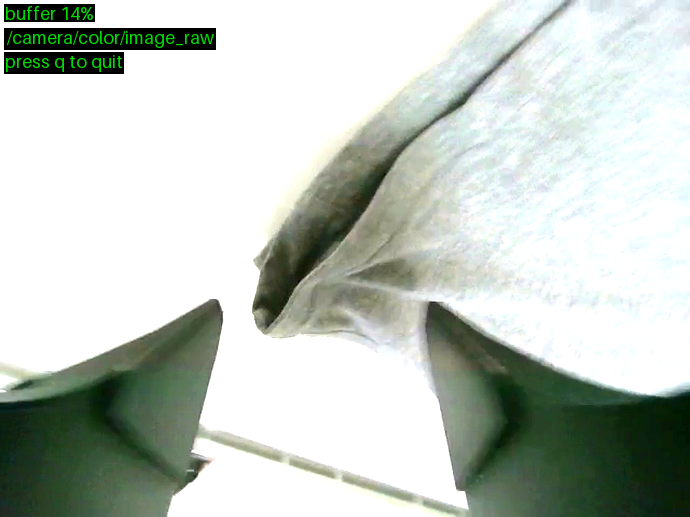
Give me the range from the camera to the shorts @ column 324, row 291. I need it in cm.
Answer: 17.2
